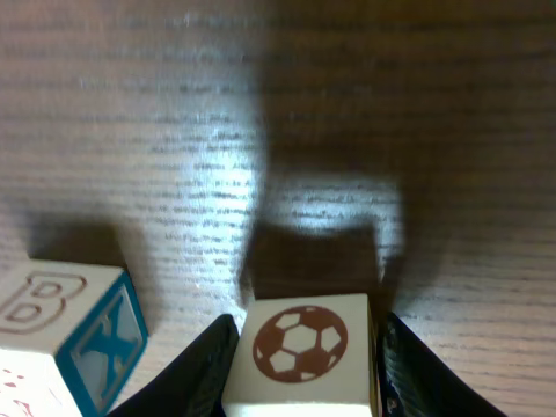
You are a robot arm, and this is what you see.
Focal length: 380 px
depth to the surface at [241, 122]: 0.078 m
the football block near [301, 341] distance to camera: 0.083 m
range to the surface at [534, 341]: 0.092 m
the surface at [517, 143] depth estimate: 0.069 m
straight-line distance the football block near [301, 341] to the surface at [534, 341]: 0.061 m
